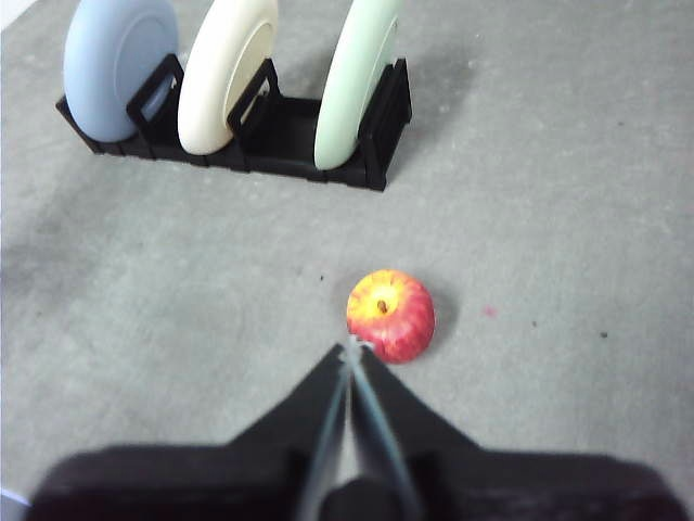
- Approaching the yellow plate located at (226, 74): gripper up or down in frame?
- up
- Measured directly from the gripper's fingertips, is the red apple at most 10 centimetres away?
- no
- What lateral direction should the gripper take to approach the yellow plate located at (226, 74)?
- left
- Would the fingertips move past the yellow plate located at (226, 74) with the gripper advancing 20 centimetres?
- no
